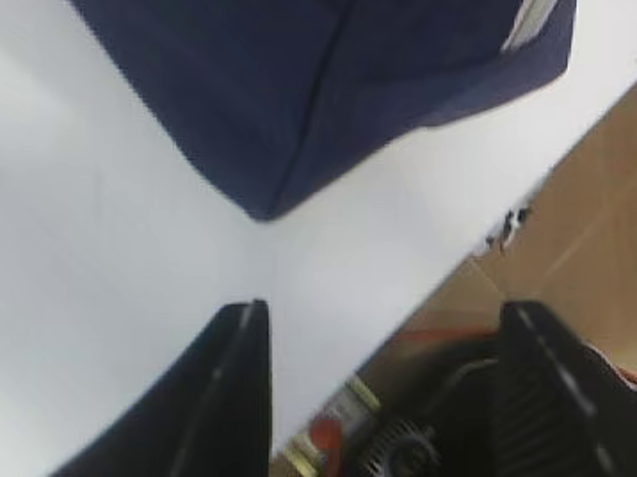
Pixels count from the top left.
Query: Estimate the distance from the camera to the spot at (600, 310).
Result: 113.8 cm
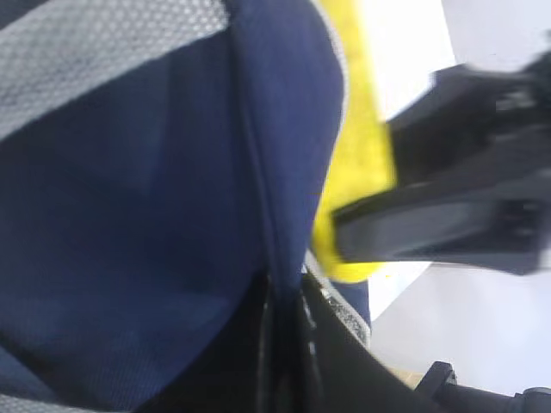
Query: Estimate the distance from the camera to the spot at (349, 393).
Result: 6.4 cm
